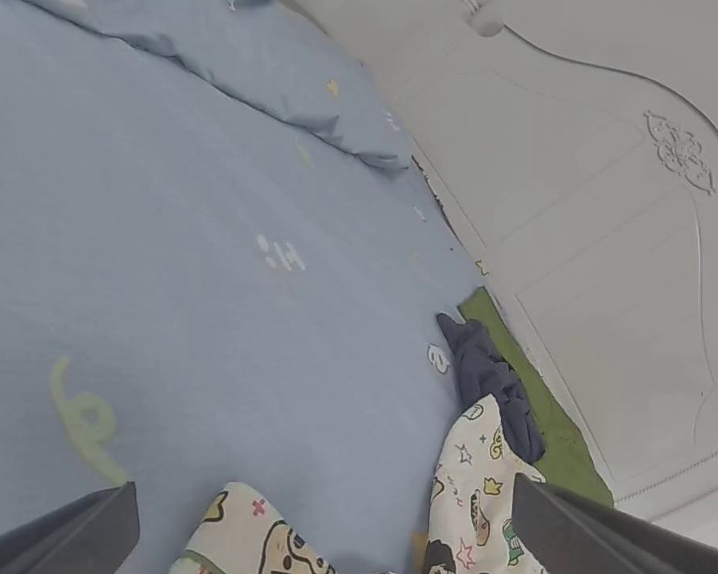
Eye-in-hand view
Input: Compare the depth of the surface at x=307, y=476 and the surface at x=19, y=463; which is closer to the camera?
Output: The surface at x=19, y=463
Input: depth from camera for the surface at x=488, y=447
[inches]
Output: Approx. 15.0 inches
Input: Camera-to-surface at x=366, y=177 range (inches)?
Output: Approx. 25.2 inches
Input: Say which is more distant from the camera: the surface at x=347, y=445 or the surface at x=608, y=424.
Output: The surface at x=608, y=424
